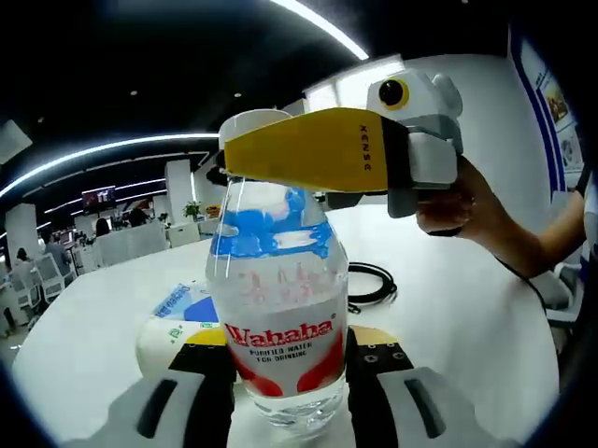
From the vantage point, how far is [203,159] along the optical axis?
5458mm

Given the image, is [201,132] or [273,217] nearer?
[273,217]

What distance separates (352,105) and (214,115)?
278.7 centimetres

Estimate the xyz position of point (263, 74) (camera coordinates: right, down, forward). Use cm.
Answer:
(-52.4, -253.1, 230.7)

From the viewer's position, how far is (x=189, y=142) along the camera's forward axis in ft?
13.649

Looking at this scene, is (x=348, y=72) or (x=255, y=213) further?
(x=348, y=72)

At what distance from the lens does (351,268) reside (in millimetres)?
355

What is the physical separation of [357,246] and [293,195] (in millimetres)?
467

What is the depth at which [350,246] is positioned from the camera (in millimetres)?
520

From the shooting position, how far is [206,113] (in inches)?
122.93

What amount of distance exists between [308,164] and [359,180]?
19 millimetres

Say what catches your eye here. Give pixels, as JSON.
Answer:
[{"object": "white-and-yellow cup", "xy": [173, 339]}, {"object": "white table", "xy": [458, 327]}, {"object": "black cable", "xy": [369, 281]}, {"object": "clear Wahaha water bottle", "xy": [279, 308]}]

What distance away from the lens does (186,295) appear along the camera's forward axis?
0.900ft

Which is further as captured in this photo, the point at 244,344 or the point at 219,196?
the point at 219,196

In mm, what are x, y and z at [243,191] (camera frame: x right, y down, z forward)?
(-21, -17, 74)

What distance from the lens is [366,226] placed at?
0.758 metres

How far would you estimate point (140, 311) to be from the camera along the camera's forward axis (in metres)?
0.262

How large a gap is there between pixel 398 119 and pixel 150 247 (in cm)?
160.9
